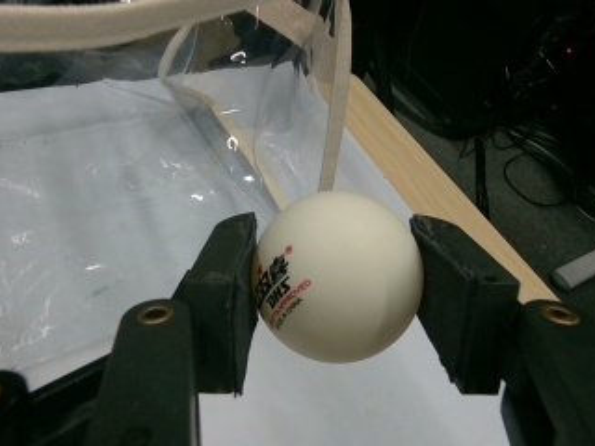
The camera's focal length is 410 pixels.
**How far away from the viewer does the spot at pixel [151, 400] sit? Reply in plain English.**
Along the camera's viewing axis, the spot at pixel [151, 400] is 0.052 meters out.

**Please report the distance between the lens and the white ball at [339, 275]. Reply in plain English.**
The white ball at [339, 275] has a depth from the camera of 0.081 meters.

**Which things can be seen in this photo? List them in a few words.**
white ball, black gripper jaws, clear plastic bag, table, cables

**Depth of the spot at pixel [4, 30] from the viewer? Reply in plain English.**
In this image, the depth of the spot at pixel [4, 30] is roughly 0.095 meters.

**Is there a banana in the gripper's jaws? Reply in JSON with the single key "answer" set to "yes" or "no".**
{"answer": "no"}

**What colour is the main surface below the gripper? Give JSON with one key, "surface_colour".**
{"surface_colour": "white"}

